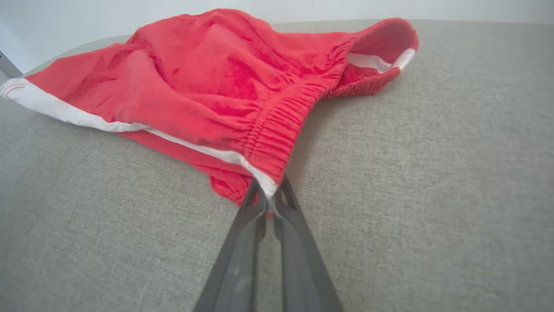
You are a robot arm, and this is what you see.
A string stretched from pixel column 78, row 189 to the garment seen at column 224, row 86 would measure 5.2 inches.
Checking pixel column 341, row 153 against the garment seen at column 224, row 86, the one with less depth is pixel column 341, row 153.
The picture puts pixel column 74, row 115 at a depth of 7.3 inches.
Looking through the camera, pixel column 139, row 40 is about 8.4 inches away.
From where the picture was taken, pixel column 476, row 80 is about 6.3 inches away.
